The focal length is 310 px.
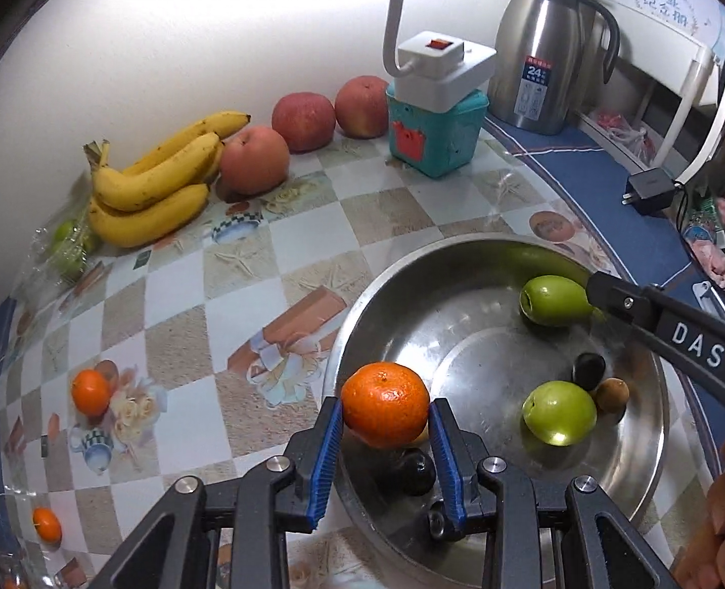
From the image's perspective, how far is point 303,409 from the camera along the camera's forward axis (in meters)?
0.183

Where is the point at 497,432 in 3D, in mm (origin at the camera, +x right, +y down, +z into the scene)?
(83, 84, 165)

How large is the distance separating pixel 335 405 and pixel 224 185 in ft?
0.999

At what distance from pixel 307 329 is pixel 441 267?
101 millimetres

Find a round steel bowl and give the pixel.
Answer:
(645, 479)

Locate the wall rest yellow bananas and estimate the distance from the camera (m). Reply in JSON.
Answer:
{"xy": [149, 190], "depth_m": 0.246}

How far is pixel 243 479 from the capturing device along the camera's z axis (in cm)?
6.4

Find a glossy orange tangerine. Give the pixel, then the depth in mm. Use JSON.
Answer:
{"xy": [386, 405], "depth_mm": 105}

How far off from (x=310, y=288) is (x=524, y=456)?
0.189 meters

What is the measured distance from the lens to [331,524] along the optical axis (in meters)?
0.144

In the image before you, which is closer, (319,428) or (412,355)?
(319,428)

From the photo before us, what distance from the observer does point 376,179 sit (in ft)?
0.957

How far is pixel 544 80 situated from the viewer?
28.2cm

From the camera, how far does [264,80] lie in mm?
311

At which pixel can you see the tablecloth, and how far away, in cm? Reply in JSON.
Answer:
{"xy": [185, 302], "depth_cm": 23.0}

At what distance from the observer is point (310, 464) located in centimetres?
7.4

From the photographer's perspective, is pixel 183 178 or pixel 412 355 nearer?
pixel 412 355

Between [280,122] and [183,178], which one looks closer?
[183,178]

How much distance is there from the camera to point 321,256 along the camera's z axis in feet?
0.797

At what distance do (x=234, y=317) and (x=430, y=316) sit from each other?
0.143 m

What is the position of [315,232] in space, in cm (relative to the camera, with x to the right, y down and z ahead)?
(-3.9, -5.2, 25.6)
